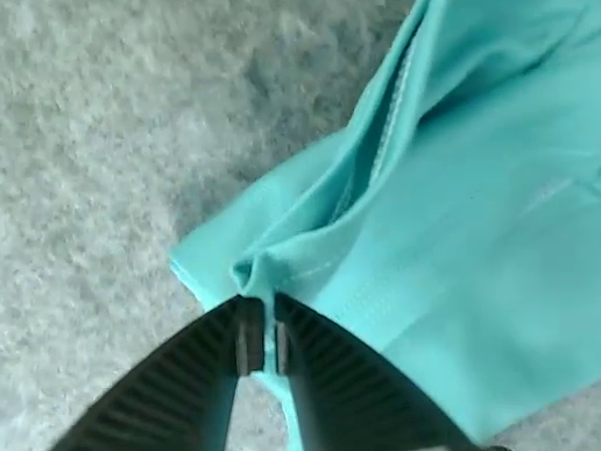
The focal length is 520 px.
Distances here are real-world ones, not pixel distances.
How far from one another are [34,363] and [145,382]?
12.2 cm

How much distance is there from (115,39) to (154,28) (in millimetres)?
11

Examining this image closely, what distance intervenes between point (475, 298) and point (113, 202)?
4.86 inches

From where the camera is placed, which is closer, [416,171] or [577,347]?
[416,171]

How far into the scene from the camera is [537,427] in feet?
0.784

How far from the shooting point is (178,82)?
0.477ft

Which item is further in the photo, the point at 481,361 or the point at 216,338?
the point at 481,361

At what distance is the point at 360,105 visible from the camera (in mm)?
147

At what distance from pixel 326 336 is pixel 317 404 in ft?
0.066

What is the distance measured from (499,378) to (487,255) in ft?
0.189

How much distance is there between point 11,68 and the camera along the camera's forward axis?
13.9 centimetres

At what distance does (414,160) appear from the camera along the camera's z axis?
145 millimetres

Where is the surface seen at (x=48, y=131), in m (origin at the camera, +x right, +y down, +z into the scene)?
(-0.072, -0.027, 0.149)

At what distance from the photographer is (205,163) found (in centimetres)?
15.9

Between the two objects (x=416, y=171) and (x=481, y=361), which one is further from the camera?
(x=481, y=361)

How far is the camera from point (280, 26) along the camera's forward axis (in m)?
0.140

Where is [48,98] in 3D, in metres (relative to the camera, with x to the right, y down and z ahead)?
(-0.069, -0.035, 0.144)

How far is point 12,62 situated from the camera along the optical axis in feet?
0.455

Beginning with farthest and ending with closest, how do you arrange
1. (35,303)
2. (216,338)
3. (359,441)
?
(35,303)
(216,338)
(359,441)

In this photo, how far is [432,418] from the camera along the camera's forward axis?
3.52 inches

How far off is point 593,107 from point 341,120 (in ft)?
0.221

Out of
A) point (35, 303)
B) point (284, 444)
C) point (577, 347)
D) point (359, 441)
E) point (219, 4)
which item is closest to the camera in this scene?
point (359, 441)

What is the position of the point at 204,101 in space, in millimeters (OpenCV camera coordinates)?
(-27, -35, 149)
